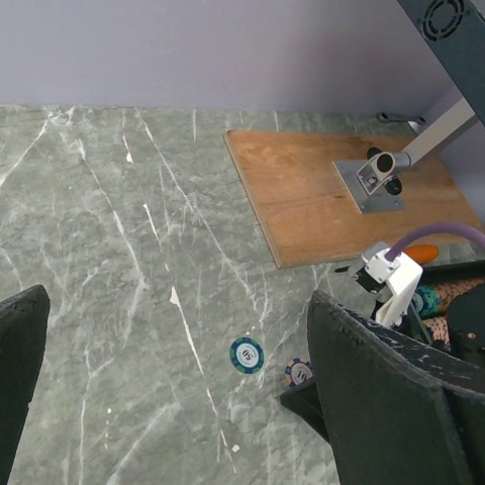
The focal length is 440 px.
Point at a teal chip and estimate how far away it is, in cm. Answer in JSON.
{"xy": [245, 351], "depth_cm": 47.4}
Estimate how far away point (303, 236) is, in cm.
58.4
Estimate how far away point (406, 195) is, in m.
0.712
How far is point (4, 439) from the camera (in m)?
0.114
